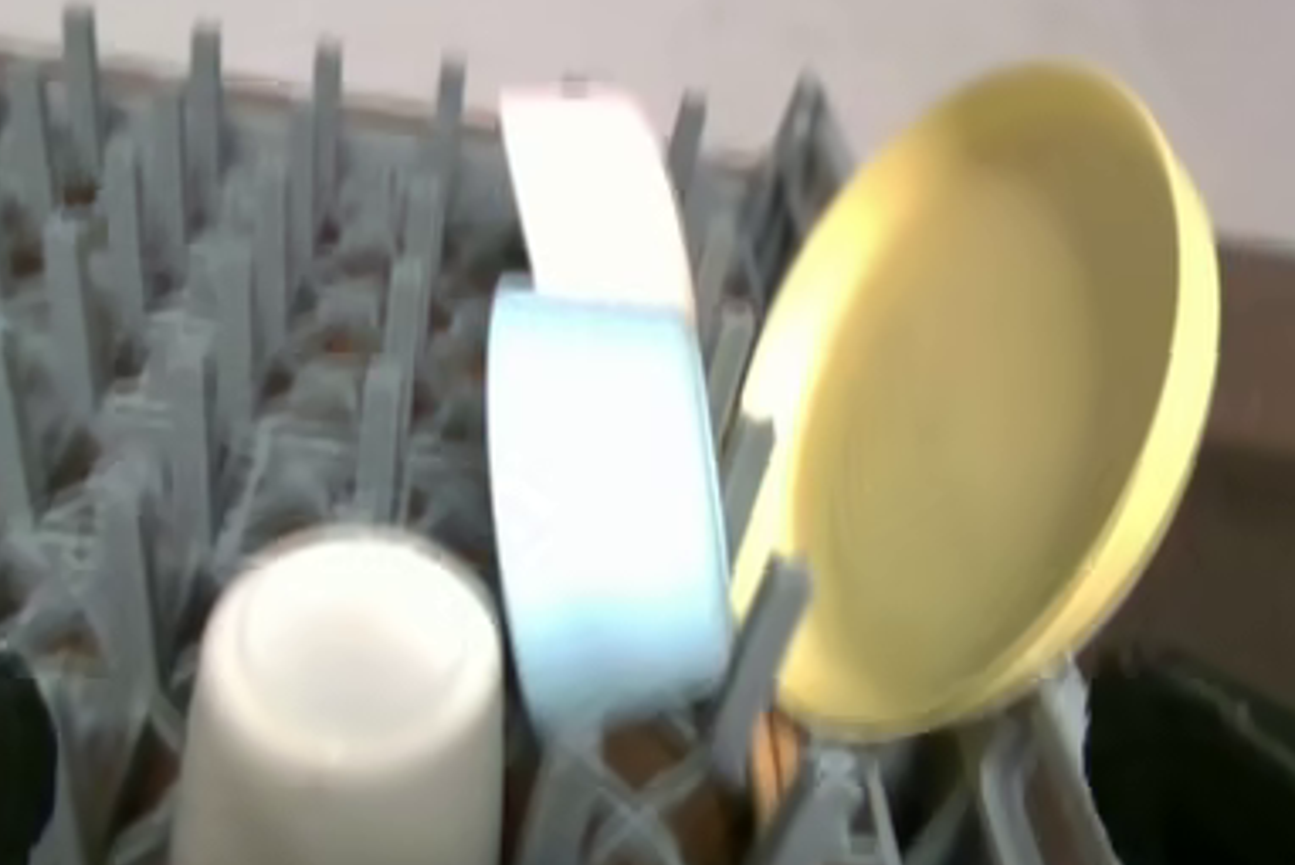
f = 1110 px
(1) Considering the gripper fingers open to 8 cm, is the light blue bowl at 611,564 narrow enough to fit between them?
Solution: yes
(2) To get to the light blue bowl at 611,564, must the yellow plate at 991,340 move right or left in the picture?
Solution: left
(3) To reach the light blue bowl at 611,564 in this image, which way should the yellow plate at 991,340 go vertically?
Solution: down
